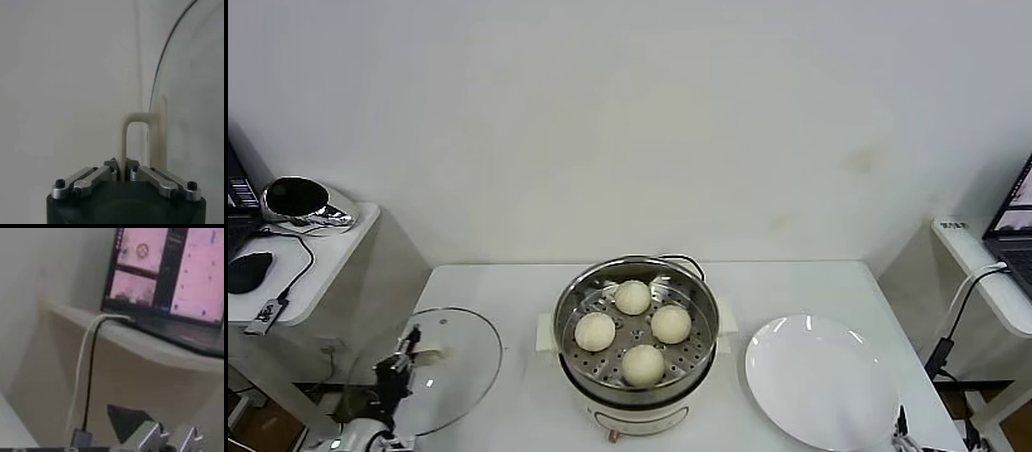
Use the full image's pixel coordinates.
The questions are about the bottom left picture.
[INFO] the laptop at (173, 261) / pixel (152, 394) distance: 14.6 inches.
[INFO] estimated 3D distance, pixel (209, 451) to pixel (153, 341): 30.7 inches.
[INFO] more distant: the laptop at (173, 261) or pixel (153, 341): The laptop at (173, 261).
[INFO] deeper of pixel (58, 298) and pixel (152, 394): Pixel (152, 394).
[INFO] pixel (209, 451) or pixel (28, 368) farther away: Pixel (209, 451).
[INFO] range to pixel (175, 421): 43.9 inches.
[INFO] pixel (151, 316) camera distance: 33.1 inches.
